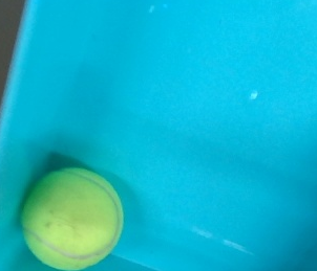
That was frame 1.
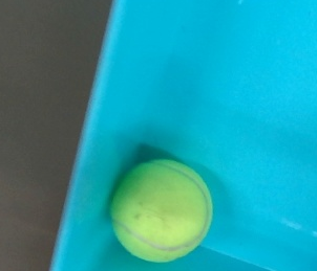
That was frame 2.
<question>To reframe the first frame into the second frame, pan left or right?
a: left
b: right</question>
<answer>a</answer>
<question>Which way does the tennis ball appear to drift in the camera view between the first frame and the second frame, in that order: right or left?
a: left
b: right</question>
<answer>b</answer>
